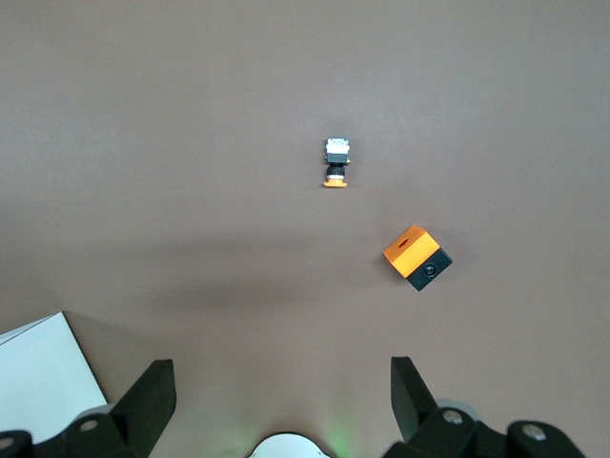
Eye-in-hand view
how far apart the surface at (179, 93) and the surface at (437, 200) Answer: It's about 46.0 centimeters.
What's the camera's distance to the surface at (179, 93)? Answer: Around 59.7 centimeters.
Estimate how far the surface at (227, 52) lies from the surface at (29, 307) in the physical scene. Answer: Close to 57.7 centimeters.
Check whether the distance from the camera to the surface at (285, 158) is below 100 centimeters. Answer: Yes.
Depth of the surface at (286, 207) from the viewer? Answer: About 62.6 centimeters.
Distance of the surface at (29, 307) from the lens? Answer: It's about 66.7 centimeters away.
So how far away from us is the surface at (520, 101) in this picture? Answer: 58.8 centimeters, roughly.
From where this photo was taken, how far away is the surface at (227, 52)? Answer: About 58.4 centimeters.
